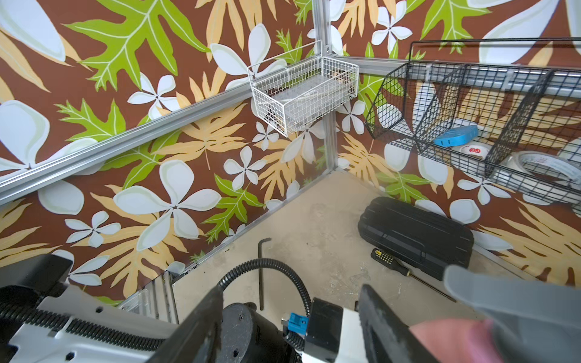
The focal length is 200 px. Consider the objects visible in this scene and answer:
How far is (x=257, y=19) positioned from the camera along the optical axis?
51.6cm

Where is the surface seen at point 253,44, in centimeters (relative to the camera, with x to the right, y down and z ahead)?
(-9.4, -33.5, 53.4)

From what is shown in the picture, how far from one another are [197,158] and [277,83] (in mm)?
301

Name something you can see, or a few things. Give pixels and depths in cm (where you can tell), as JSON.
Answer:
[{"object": "blurred grey spray nozzle", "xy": [509, 301]}, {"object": "screwdriver", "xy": [389, 262], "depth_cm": 52.0}, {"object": "hex key", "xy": [260, 270]}, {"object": "pink bottle", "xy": [452, 342]}]

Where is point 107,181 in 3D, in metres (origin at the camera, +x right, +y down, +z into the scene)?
(-0.421, 0.000, 0.472)

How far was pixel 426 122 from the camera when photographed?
50.3 centimetres

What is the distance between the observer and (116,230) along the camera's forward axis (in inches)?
20.72

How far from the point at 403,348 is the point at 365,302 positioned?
25 mm

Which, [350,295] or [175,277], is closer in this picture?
[350,295]

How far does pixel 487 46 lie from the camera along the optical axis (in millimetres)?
361

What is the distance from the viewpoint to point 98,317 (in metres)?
0.187

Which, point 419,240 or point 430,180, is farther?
point 430,180

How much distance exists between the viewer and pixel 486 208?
1.626 ft

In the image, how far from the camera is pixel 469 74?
1.228ft

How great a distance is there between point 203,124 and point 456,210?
0.722 meters

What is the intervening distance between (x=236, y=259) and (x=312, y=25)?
706 mm

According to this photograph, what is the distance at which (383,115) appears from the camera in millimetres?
597

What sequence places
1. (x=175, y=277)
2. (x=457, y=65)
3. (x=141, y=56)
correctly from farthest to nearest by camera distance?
(x=175, y=277), (x=141, y=56), (x=457, y=65)
